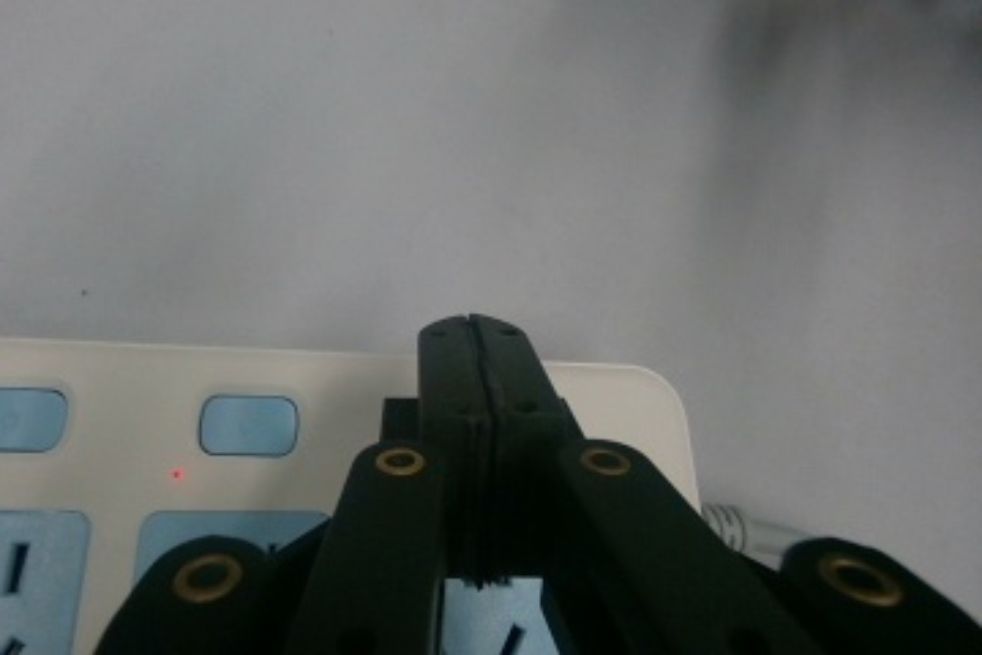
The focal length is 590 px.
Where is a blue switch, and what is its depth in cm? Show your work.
Position in the image: (12, 418)
Opposite edges: (10, 388), (10, 451)
Span in the image = 451 - 388 = 63 px
Real span ≈ 1.2 cm
Distance = focal length · real span / span in the image = 590 · 1.2 / 63 = 11.2 cm
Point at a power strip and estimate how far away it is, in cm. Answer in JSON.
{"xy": [129, 470], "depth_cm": 10.7}
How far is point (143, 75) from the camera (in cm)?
16.8
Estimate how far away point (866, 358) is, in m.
0.175
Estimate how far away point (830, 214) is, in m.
0.191
